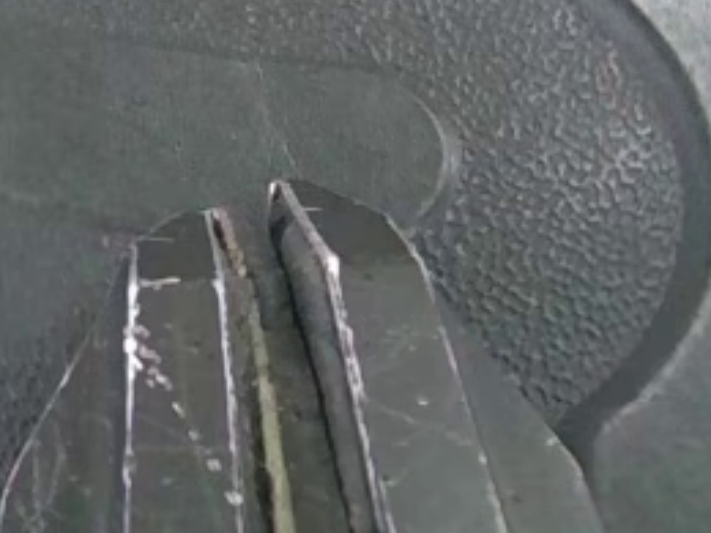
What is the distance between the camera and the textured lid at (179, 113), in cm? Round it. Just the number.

12

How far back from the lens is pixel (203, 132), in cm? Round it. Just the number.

12

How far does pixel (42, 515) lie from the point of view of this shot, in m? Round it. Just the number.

0.07

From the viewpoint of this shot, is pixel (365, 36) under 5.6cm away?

nope

